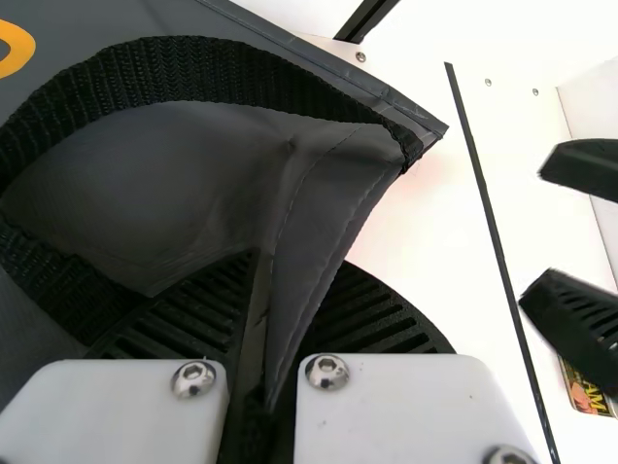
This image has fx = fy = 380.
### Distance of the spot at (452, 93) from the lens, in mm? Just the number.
538

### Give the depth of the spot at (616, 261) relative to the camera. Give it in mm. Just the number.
644

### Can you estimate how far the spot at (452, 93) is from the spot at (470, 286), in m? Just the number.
0.275

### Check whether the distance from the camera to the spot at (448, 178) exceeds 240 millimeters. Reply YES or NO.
YES.

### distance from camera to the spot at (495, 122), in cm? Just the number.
57.7

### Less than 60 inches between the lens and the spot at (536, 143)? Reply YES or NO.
YES.

